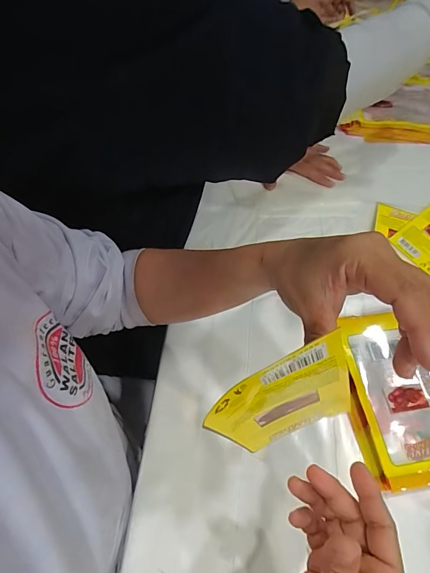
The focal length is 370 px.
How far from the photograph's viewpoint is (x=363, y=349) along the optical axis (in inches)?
16.44

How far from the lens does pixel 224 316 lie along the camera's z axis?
1.514ft

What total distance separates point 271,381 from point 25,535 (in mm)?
153

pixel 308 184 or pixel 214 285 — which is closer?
pixel 214 285

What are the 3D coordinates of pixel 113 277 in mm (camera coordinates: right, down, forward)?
(-92, -9, 334)

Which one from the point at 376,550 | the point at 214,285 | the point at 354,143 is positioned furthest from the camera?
the point at 354,143

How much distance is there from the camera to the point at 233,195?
1.905 feet

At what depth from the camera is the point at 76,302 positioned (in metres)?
0.309

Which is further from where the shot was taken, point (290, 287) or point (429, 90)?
point (429, 90)

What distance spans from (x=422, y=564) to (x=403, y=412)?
0.420 feet

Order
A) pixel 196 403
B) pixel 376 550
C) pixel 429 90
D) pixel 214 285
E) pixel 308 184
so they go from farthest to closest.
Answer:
pixel 429 90
pixel 308 184
pixel 196 403
pixel 214 285
pixel 376 550

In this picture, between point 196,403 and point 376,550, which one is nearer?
point 376,550

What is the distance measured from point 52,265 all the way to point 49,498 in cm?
15.9

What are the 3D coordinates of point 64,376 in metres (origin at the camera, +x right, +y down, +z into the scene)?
(-0.110, 0.066, 0.272)

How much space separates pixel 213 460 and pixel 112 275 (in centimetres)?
20.8

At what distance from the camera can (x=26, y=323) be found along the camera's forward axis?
25.1 centimetres

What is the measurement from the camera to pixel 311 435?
383mm

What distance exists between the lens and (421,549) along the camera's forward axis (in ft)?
1.116

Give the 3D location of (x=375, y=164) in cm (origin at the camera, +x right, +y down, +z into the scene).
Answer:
(28.4, -21.8, 65.0)

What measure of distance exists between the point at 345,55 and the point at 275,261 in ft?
0.720

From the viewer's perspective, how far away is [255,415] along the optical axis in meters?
0.223

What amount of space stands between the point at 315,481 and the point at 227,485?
4.94 inches

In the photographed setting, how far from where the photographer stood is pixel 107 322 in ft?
1.128
